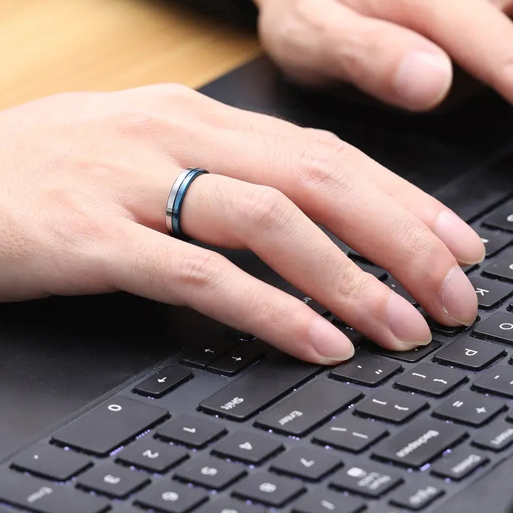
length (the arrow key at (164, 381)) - 1.6 cm
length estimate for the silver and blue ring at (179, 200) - 2.1 cm
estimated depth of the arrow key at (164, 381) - 44.0 cm
